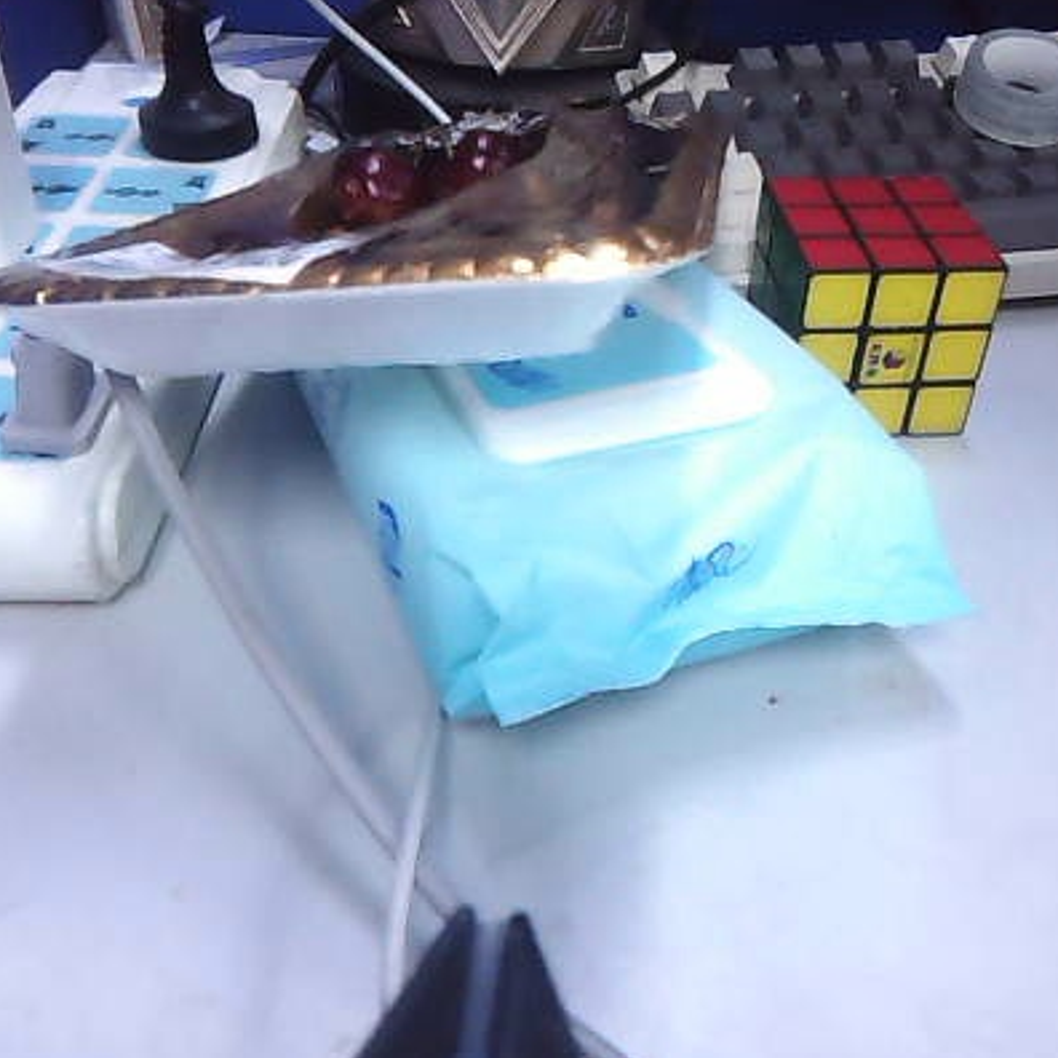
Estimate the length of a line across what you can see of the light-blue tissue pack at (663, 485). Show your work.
True size: about 11.5 cm
Opposite edges: (386, 565), (877, 424)
Size in pixels = sqrt((877 - 386)^2 + (565 - 424)^2) = 511 px
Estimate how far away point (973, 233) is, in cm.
33.3
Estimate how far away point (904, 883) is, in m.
0.24
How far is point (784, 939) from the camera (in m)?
0.23
